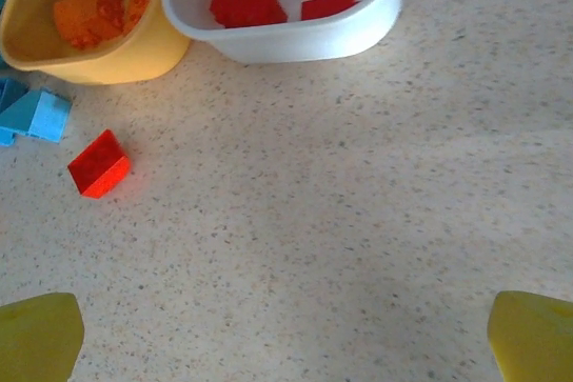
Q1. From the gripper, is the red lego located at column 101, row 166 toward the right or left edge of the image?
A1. left

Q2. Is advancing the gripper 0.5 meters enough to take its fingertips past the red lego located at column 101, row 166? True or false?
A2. true

